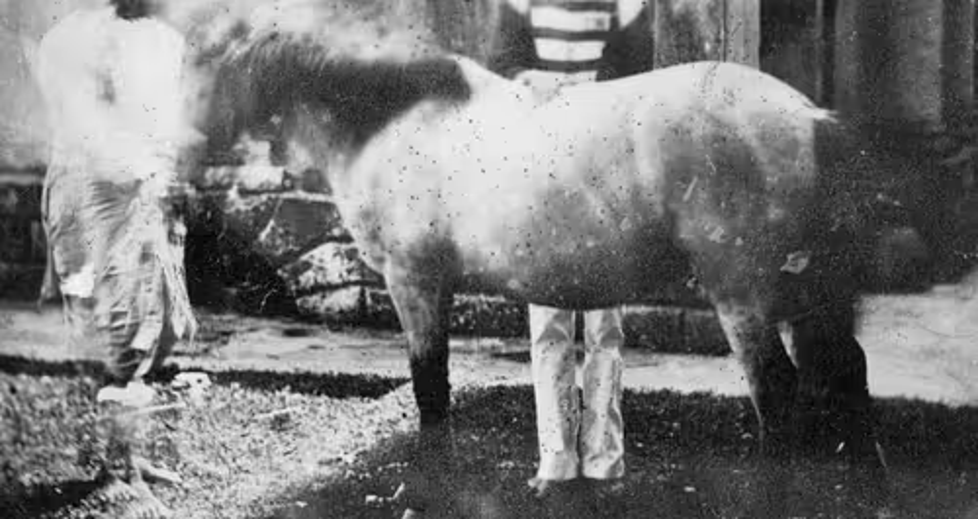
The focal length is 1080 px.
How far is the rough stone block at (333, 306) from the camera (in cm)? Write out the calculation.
Opposite edges: (296, 305), (364, 293)
True size ~ 21.4 cm
Apparent size = sqrt((364 - 296)**2 + (305 - 293)**2) = 69 px
Depth = focal length * true size / apparent size = 1080 * 21.4 / 69 = 335.0 cm
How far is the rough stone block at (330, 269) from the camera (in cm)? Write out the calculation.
Opposite edges: (278, 268), (381, 284)
True size ~ 32.3 cm
Apparent size = sqrt((381 - 278)**2 + (284 - 268)**2) = 104 px
Depth = focal length * true size / apparent size = 1080 * 32.3 / 104 = 335.4 cm
